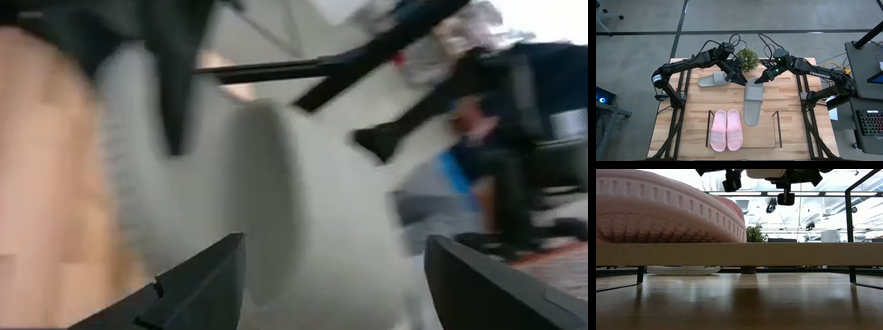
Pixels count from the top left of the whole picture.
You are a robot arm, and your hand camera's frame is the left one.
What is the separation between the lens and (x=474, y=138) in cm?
133.4

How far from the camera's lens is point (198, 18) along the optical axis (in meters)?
0.133

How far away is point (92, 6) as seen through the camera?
0.126m

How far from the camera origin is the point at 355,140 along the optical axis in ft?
2.876

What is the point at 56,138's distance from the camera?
1.402 ft

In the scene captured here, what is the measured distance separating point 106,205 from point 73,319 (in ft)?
0.422

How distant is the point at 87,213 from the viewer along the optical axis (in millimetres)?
413

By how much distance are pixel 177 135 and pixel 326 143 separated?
0.187 feet

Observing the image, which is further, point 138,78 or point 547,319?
point 138,78

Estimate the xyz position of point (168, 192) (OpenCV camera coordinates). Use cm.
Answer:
(-3.9, 0.9, 12.2)

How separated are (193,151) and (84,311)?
0.308m

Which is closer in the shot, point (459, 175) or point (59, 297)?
point (59, 297)

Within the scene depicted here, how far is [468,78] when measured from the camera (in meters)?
0.738

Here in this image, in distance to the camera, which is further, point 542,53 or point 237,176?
point 542,53

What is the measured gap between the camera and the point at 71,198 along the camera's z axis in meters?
0.408

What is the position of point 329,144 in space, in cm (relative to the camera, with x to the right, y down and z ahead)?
(1.4, -0.8, 15.7)
